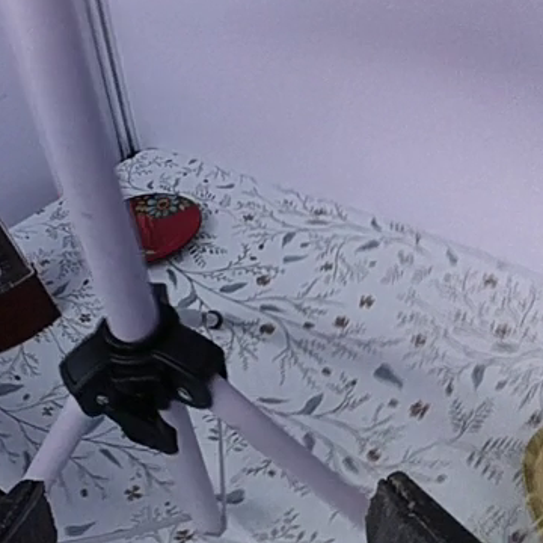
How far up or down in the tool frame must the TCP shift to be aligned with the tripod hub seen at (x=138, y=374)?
down 3.0 centimetres
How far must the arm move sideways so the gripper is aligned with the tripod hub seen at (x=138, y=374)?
left 2.5 centimetres
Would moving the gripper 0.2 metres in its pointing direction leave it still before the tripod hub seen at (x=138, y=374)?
no
